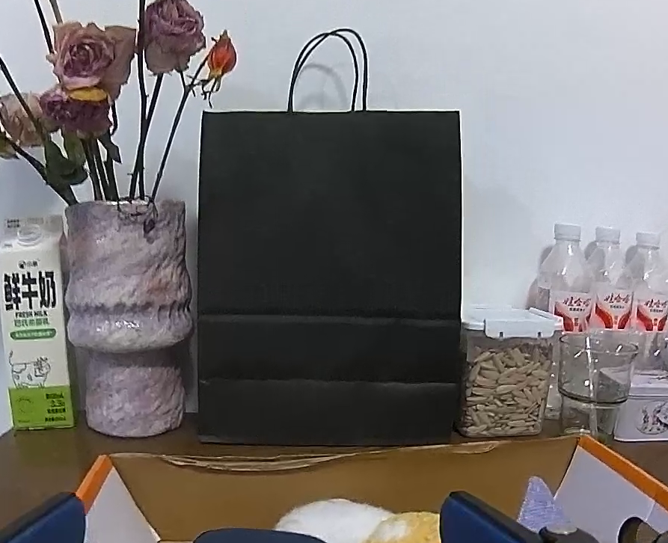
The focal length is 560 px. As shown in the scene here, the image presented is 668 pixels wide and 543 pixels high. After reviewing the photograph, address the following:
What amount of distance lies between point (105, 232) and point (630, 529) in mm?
498

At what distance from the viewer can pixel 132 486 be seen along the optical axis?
31.7cm

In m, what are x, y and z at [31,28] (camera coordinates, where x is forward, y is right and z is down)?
(0.604, -0.375, -0.334)

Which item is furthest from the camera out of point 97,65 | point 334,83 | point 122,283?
point 334,83

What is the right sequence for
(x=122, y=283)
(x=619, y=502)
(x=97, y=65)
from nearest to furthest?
(x=619, y=502)
(x=97, y=65)
(x=122, y=283)

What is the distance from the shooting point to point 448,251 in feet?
1.742

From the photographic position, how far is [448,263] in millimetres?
532

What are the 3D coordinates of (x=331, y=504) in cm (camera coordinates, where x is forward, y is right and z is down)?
(30.4, 0.1, 13.4)

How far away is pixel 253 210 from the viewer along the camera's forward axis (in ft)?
1.742

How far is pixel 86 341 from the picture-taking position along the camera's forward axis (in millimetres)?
508

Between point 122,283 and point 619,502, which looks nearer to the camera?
point 619,502

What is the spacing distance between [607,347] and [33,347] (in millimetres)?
642

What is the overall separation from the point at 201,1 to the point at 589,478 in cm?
63.6

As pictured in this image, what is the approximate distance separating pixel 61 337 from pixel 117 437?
0.124m

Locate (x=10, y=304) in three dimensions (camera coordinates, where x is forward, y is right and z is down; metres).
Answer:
(0.523, -0.341, 0.025)

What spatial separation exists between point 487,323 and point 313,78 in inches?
13.28

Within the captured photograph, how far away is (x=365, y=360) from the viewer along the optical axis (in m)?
0.536

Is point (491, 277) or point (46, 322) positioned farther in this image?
point (491, 277)

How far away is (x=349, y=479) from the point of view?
0.339m

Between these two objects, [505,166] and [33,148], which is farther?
[505,166]

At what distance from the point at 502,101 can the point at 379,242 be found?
26.9 centimetres

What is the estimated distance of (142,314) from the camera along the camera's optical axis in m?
0.518

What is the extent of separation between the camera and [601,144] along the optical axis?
0.652 metres
